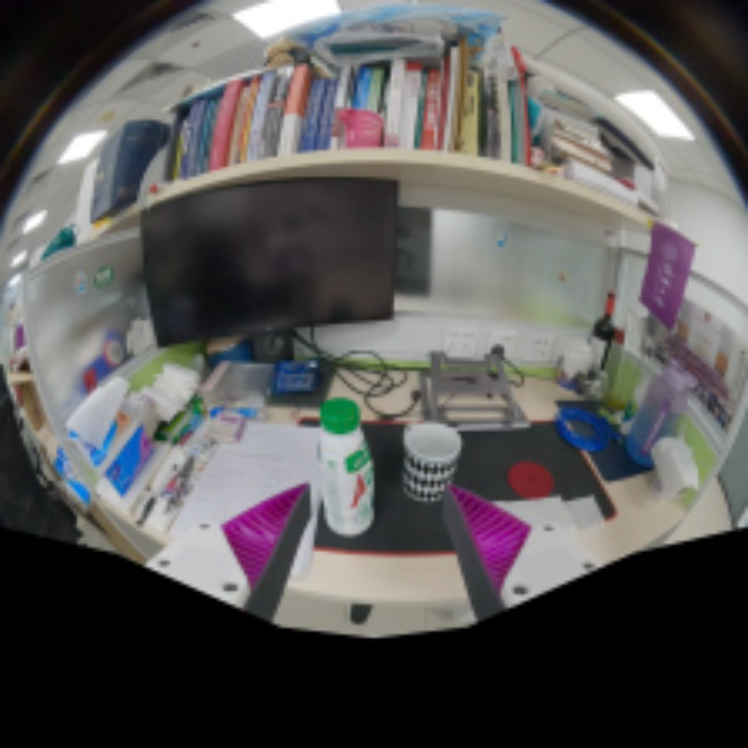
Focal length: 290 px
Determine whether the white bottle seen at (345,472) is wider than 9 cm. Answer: no
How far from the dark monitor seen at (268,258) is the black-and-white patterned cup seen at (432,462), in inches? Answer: 19.2 in
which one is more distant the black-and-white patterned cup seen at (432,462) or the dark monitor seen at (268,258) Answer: the dark monitor
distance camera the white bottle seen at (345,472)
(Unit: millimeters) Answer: 289 mm
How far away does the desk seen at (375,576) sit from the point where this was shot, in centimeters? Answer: 30.1 cm
